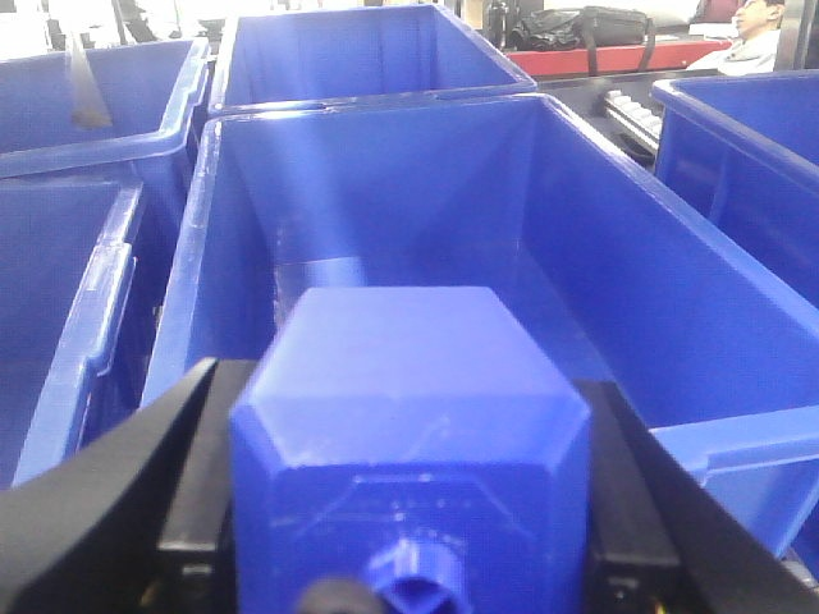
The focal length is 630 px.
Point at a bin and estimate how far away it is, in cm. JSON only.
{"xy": [311, 58], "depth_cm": 105.1}
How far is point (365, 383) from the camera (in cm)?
7.8
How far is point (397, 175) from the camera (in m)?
0.67
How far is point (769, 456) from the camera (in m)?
0.28
